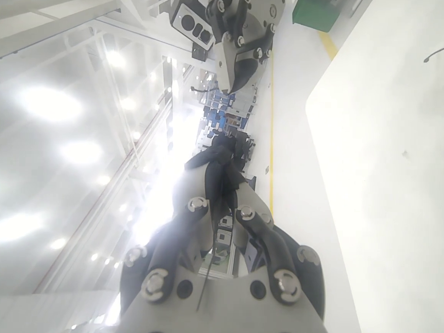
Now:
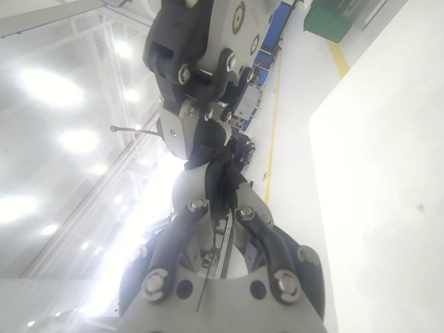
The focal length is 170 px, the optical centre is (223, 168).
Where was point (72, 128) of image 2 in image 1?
[73, 141]
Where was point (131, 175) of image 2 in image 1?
[134, 183]
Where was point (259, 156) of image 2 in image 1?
[260, 152]
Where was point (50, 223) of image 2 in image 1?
[59, 237]
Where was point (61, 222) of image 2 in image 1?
[69, 235]
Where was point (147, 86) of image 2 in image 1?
[142, 93]
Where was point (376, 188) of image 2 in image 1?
[371, 147]
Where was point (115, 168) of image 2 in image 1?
[118, 177]
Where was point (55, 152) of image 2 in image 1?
[58, 166]
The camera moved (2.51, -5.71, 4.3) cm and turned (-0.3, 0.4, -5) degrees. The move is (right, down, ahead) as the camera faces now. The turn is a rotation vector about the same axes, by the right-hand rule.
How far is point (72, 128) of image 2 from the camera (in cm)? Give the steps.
In image 1: (73, 141)
Lens distortion: small
Without the rotation = (73, 141) rotated by (0.3, -0.4, 5) degrees = (74, 127)
Parallax in x = 74 - 72 = 2 px, too small to triangulate
Estimated depth ≈ 767.1 cm
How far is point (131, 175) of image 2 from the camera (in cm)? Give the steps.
In image 1: (134, 183)
Lens distortion: small
Without the rotation = (134, 183) rotated by (0.3, -0.4, 5) degrees = (132, 174)
Parallax in x = 132 - 131 = 1 px, too small to triangulate
Estimated depth ≈ 1157.0 cm
